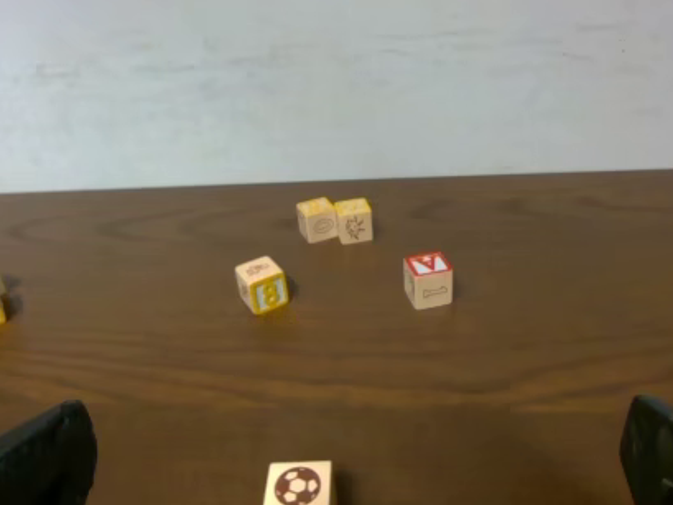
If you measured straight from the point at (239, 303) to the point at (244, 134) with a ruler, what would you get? 24.7 centimetres
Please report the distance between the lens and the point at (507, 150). 56.6 centimetres
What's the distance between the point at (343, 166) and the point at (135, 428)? 36.8 centimetres
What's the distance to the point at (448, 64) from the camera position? 53.0 centimetres
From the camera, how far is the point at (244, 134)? 59.9 centimetres
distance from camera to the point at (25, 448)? 7.9 centimetres
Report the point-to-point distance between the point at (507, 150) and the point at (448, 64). 11.2 centimetres
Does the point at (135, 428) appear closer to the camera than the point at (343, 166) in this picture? Yes
